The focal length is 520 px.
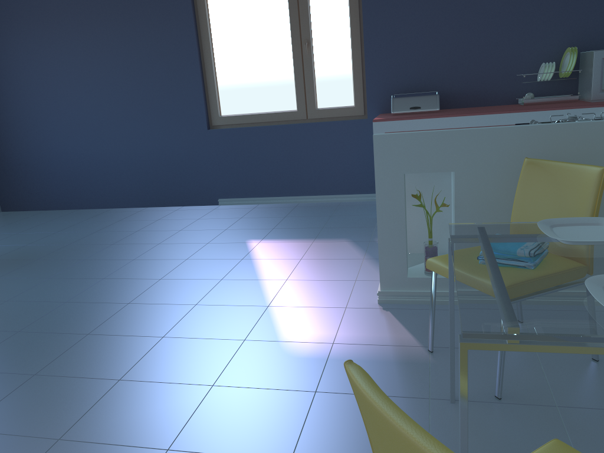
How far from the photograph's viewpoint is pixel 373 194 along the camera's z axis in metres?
4.61

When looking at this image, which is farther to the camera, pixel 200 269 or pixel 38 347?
pixel 200 269

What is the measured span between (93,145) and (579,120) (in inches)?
170

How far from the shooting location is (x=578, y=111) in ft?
11.6

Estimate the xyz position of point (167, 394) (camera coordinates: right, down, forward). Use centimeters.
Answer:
(-49, 61, 190)

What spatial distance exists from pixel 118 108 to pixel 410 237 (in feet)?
11.1

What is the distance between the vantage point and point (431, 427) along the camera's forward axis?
5.23 ft

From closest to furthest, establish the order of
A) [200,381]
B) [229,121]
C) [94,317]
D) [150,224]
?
1. [200,381]
2. [94,317]
3. [150,224]
4. [229,121]

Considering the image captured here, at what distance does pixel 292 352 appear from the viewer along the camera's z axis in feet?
6.95

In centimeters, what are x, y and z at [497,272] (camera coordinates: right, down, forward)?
(45, 10, 119)

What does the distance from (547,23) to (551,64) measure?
354mm

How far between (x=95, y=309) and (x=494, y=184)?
2059 millimetres

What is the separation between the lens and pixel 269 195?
4.85 meters

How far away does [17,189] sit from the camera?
5.48 meters

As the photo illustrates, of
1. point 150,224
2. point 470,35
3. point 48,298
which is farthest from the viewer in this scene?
point 150,224

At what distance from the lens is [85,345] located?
2.34 m

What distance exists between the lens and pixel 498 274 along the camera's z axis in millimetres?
1179

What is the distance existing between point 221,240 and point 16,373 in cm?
184

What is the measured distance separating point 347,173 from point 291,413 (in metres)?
3.13

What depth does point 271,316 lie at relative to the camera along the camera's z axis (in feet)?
8.10

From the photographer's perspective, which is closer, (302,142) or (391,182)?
(391,182)

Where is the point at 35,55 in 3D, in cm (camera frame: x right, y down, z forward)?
(-256, -164, 501)

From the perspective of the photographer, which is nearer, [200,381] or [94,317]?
[200,381]
